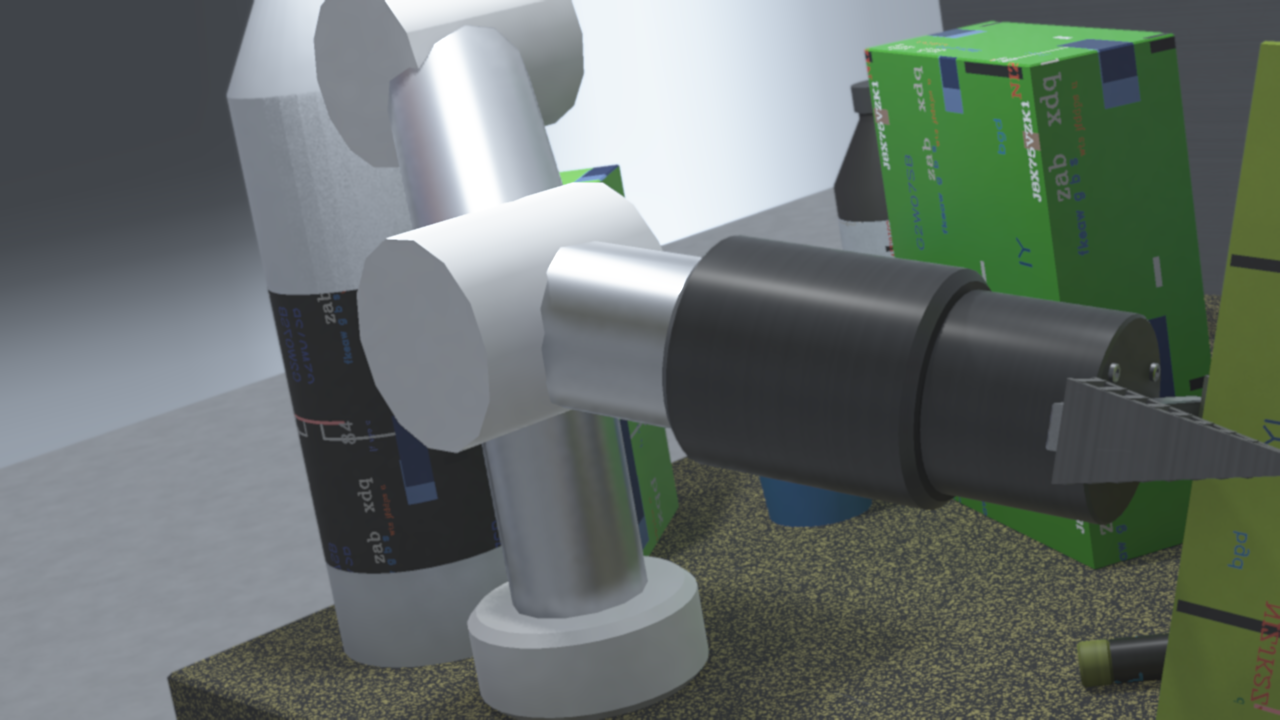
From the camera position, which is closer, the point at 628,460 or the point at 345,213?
the point at 345,213

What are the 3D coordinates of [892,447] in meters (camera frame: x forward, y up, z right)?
(0.610, -0.023, 0.067)

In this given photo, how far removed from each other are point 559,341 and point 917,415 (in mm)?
115

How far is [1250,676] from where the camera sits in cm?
56.0

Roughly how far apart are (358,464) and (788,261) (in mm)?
309

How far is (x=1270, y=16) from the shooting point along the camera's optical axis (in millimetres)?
3287

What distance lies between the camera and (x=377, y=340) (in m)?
0.702

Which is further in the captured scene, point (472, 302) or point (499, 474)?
point (499, 474)

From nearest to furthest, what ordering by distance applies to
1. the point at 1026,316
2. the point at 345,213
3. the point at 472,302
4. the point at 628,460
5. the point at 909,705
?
the point at 1026,316
the point at 472,302
the point at 909,705
the point at 345,213
the point at 628,460

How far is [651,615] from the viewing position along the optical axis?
831 millimetres

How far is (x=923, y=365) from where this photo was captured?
60.7cm

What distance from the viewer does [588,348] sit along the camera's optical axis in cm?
66.3

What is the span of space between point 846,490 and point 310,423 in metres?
0.331

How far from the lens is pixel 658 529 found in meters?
1.021

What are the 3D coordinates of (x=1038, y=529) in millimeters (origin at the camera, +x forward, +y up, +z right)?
(931, -69, 161)

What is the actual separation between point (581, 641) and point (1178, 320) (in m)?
0.264

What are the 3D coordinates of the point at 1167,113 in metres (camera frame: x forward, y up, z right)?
(0.869, 0.093, 0.199)

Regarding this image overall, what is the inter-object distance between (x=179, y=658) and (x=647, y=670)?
10.177 ft

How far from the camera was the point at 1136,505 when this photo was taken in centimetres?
89.4

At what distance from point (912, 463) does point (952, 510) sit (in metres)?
0.387

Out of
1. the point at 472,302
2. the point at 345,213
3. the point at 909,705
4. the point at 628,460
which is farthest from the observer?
the point at 628,460

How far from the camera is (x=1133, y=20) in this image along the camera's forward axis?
3465 millimetres
